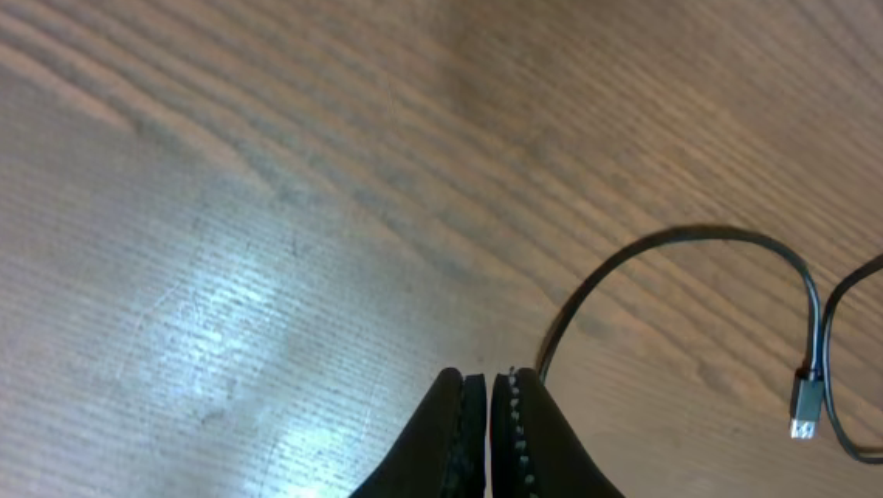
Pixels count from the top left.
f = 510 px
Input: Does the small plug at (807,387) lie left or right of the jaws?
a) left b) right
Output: b
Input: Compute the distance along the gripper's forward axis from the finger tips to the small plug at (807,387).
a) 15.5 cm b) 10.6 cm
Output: a
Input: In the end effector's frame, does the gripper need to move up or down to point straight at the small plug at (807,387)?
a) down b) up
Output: a
